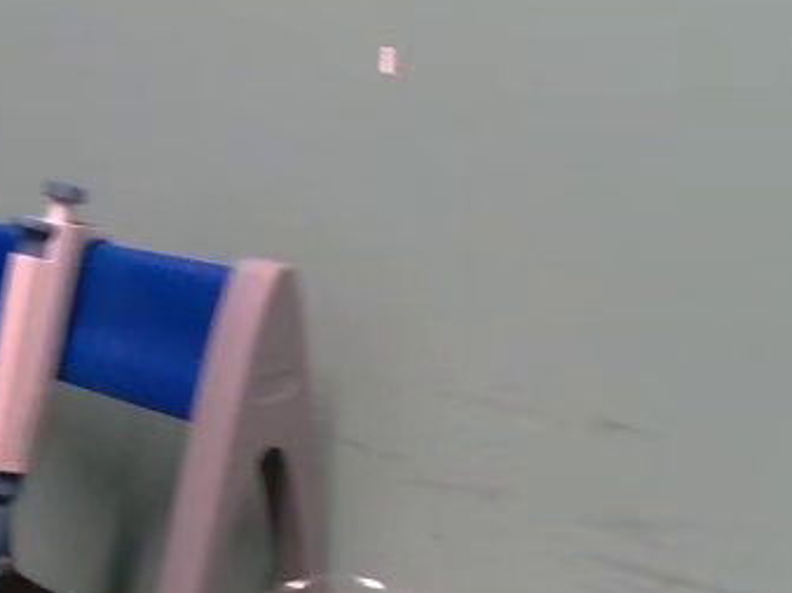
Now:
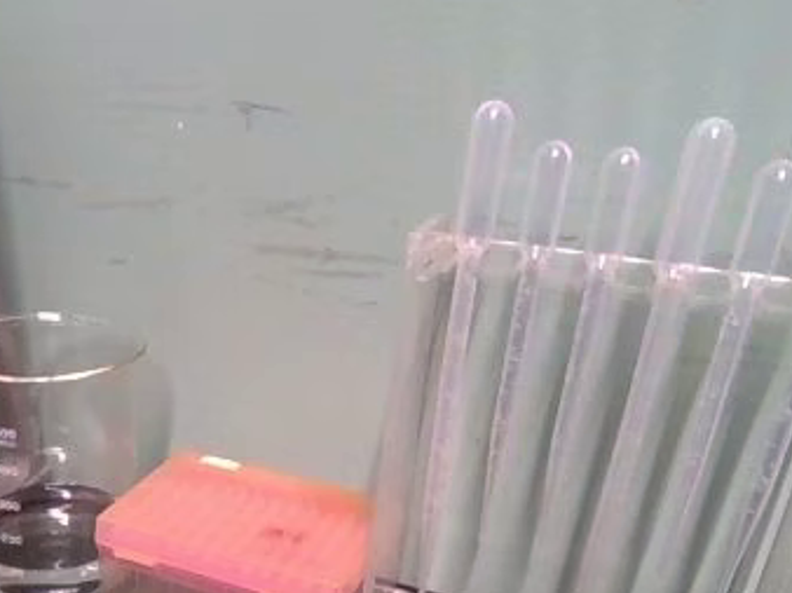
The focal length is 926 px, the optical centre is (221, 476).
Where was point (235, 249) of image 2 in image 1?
[568, 553]
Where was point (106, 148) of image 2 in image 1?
[445, 434]
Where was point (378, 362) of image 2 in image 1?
out of view
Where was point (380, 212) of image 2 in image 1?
[741, 551]
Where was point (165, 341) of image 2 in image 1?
out of view
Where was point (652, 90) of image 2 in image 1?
out of view
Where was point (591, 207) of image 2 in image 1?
out of view
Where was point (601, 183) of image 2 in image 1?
out of view
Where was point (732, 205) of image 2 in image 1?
out of view
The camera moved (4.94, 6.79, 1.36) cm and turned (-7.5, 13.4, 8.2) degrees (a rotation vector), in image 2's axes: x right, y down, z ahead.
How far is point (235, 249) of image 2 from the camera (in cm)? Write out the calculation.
Match in image 1: (568, 553)
Lens distortion: small
Without the rotation = (568, 553) rotated by (7.5, -13.4, -8.2) degrees = (336, 398)
Shift in y = 398 - 249 = 149 px
Pixels from centre = 398 - 476 = -78 px
Depth = (focal length · move down - pixels from centre · move ahead) / shift = (926 · 6.79 - (-78) · 1.36) / 149 = (6287.54 - (-106.08)) / 149 = 6393.62 / 149 = 42.9 cm
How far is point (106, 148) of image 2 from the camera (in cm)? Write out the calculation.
Match in image 1: (445, 434)
Lens distortion: small
Without the rotation = (445, 434) rotated by (7.5, -13.4, -8.2) degrees = (210, 298)
Shift in y = 298 - 148 = 150 px
Pixels from centre = 298 - 476 = -178 px
Depth = (focal length · move down - pixels from centre · move ahead) / shift = (926 · 6.79 - (-178) · 1.36) / 150 = (6287.54 - (-242.08)) / 150 = 6529.62 / 150 = 43.5 cm
